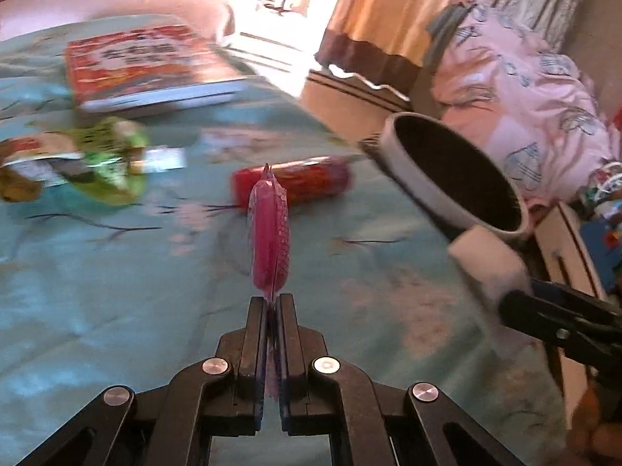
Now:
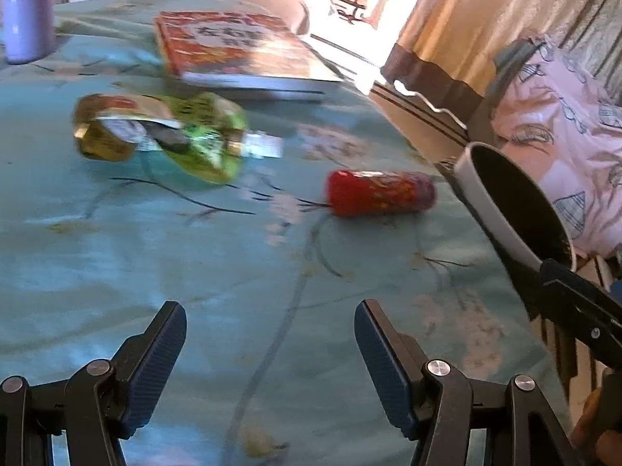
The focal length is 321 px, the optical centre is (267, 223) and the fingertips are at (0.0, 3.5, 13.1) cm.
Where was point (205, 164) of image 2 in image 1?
[110, 187]
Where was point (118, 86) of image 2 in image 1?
[32, 126]
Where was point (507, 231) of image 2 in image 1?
[440, 198]
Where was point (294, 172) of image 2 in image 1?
[200, 179]
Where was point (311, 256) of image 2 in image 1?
[220, 259]
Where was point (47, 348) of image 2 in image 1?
out of view
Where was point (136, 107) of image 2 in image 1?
[40, 146]
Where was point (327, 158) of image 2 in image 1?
[235, 158]
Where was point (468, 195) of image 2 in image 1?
[395, 168]
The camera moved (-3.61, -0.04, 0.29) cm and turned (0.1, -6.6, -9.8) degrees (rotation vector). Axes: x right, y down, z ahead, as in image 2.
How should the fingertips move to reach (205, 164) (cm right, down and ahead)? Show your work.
Match in image 1: (110, 187)
Lens distortion: too large to triangulate
Depth by eye: about 20.6 cm
Right of the camera = (x - centre x) * depth / focal length = (205 - 267) * 20.6 / 321 = -4.0 cm
Down from the camera = (y - centre y) * depth / focal length = (164 - 223) * 20.6 / 321 = -3.8 cm
From the fingertips = (right, down, depth) - fingertips = (-4.0, -3.8, 20.6) - (0.0, 3.5, 13.1) = (-4.0, -7.3, 7.5) cm
Would the fingertips close on that exact spot? no
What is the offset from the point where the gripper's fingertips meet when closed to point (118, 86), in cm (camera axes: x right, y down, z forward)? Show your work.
Match in image 1: (32, 126)
Lens distortion: too large to triangulate
Depth by eye: about 23.4 cm
Right of the camera: about -12.6 cm
Down from the camera: about -11.6 cm
From the fingertips = (right, down, depth) - fingertips = (-12.6, -11.6, 23.4) - (0.0, 3.5, 13.1) = (-12.6, -15.1, 10.3) cm
Would the fingertips close on that exact spot? no
